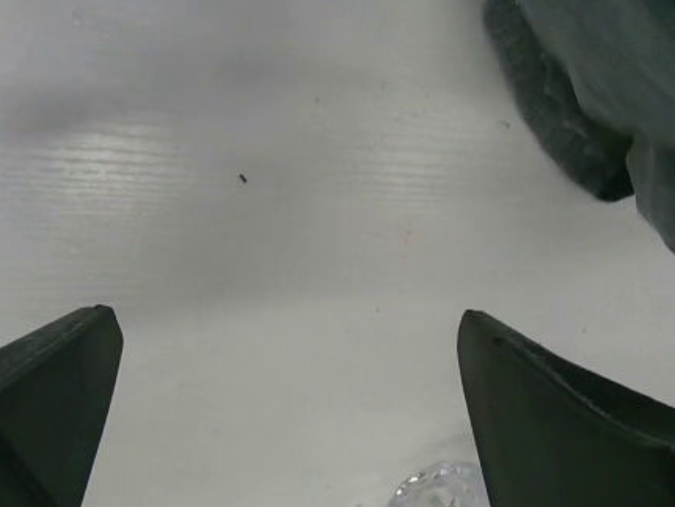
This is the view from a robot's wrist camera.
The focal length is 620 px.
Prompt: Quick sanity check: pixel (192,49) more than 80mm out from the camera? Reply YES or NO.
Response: YES

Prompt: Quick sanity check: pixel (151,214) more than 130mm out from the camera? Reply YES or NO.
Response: YES

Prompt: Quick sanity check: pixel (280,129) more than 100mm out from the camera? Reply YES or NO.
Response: YES

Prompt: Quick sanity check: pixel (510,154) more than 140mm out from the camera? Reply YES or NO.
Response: YES

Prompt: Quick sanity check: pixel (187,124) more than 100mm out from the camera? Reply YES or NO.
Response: YES

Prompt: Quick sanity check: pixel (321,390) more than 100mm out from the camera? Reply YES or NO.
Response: YES

